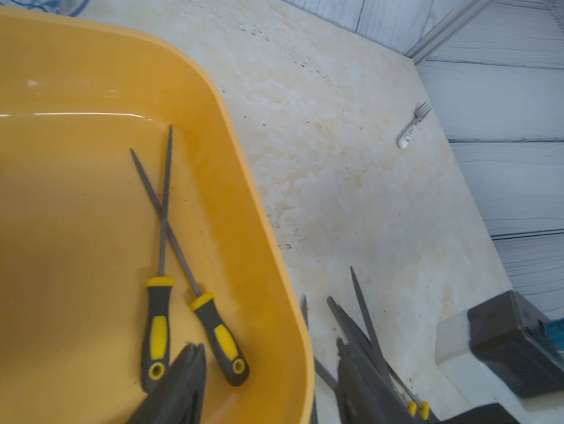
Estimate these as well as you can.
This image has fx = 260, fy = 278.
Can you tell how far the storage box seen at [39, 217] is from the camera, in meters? 0.157
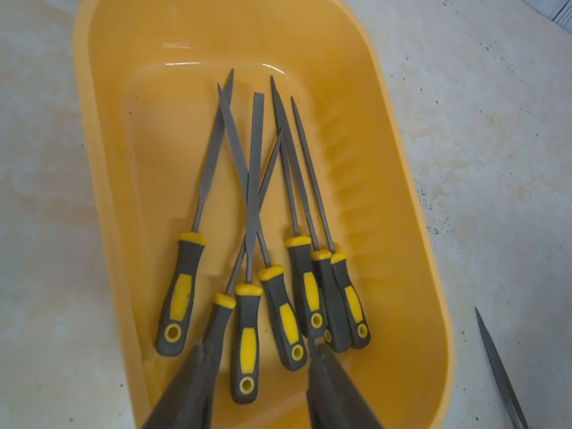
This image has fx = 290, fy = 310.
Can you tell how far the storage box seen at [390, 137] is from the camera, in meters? 0.176
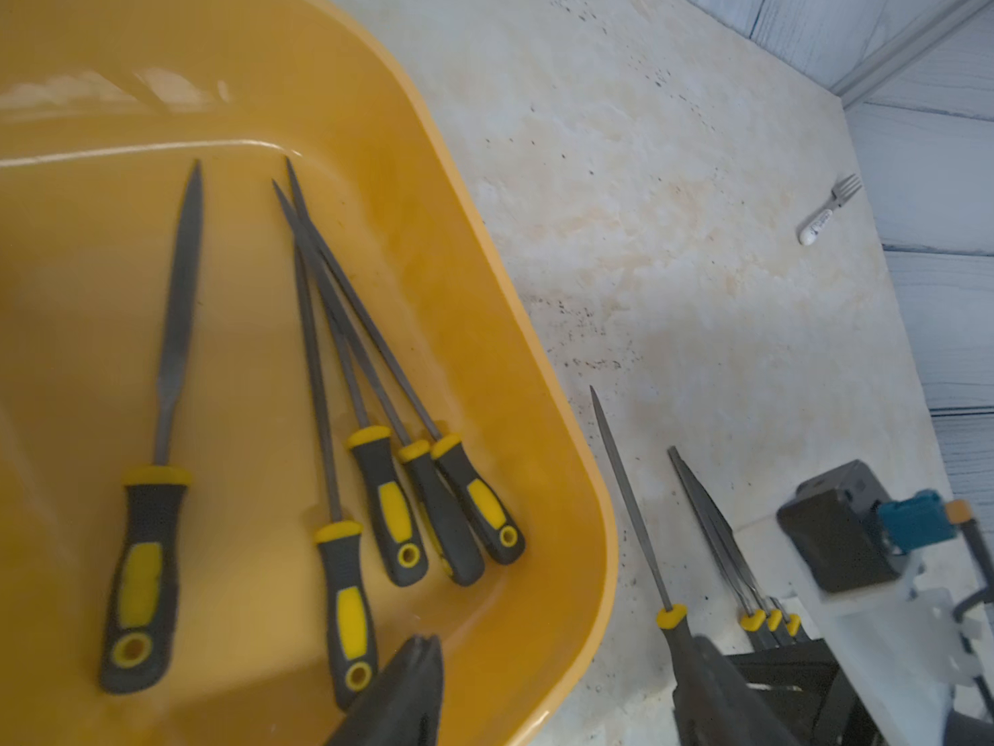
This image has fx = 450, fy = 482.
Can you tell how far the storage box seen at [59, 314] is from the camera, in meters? 0.147
